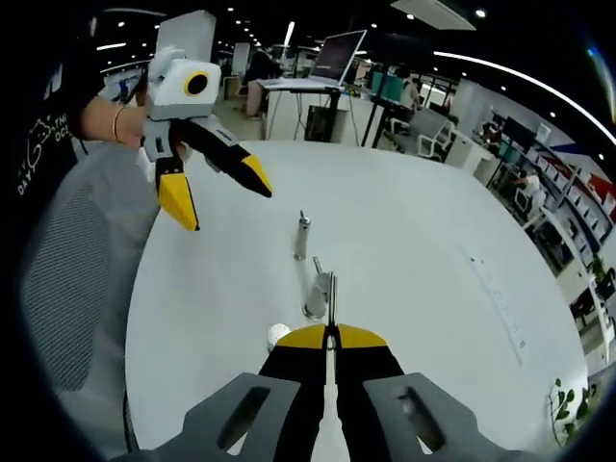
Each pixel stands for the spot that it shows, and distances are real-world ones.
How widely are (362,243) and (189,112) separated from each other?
11.40 inches

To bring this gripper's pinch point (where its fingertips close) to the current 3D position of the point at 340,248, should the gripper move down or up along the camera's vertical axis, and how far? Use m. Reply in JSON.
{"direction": "up", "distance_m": 0.042}

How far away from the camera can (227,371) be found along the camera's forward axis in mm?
152

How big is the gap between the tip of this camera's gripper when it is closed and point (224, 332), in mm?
125

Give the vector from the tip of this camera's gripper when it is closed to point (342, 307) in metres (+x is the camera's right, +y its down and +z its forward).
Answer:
(0.021, 0.023, 0.103)

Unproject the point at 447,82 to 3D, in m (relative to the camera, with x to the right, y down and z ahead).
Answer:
(3.383, -4.102, 3.498)

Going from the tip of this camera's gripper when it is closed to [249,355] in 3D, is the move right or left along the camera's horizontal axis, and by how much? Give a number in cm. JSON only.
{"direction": "left", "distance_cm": 7.5}

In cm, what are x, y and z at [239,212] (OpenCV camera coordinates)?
(-13.1, -3.7, 30.7)

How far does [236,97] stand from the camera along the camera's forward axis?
11.781 feet

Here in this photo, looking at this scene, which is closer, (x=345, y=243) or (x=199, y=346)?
(x=199, y=346)

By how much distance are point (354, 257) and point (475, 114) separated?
18.749 ft

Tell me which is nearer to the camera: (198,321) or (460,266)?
(198,321)

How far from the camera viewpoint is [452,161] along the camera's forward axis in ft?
8.971

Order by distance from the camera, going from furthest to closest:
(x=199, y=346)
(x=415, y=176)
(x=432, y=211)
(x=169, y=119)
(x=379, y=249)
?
(x=415, y=176), (x=432, y=211), (x=379, y=249), (x=199, y=346), (x=169, y=119)

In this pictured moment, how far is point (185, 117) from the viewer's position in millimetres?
147

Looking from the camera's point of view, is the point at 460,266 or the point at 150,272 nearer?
the point at 150,272

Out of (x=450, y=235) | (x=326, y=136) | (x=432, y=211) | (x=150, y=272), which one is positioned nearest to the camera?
(x=150, y=272)

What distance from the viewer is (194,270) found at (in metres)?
0.220

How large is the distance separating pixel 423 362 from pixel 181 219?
0.928ft

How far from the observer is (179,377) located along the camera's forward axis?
0.129 m

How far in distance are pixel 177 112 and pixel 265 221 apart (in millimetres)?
204

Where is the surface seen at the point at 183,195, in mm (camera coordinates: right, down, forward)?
(-95, -27, 116)

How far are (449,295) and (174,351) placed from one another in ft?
1.232

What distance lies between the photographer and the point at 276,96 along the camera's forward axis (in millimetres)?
1616

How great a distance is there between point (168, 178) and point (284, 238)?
0.621 feet

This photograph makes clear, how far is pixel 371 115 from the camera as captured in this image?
5.174 feet

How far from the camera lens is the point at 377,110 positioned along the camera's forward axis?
1805 millimetres
